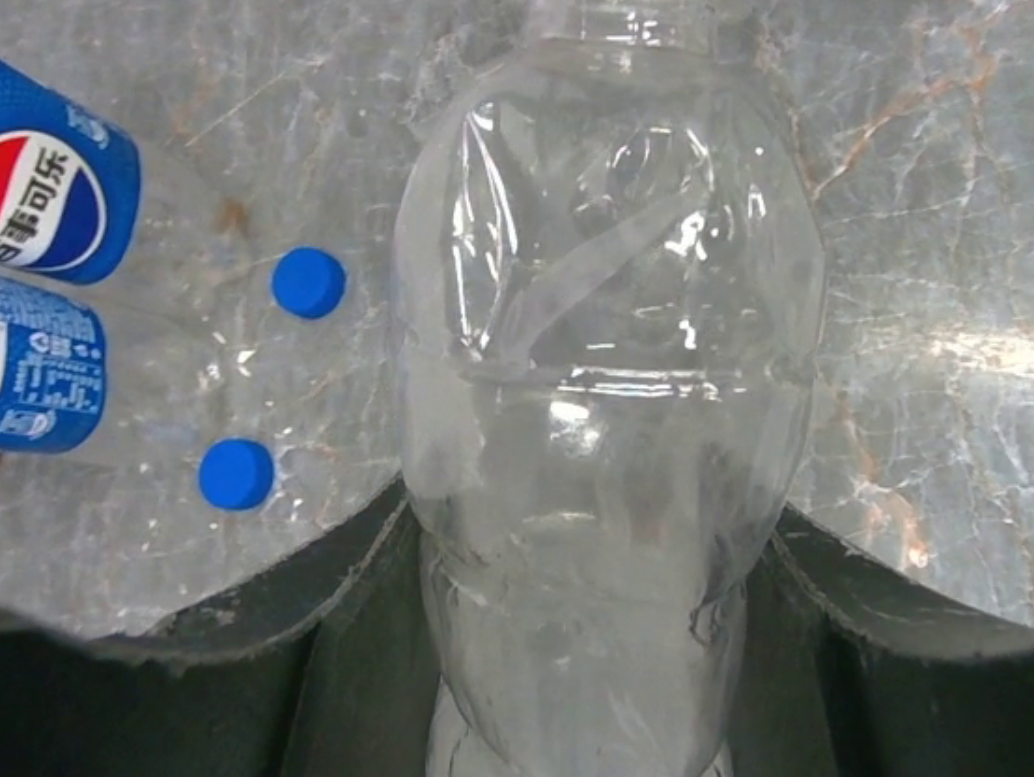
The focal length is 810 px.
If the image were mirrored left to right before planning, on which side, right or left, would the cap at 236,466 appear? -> Right
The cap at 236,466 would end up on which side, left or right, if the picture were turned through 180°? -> Right
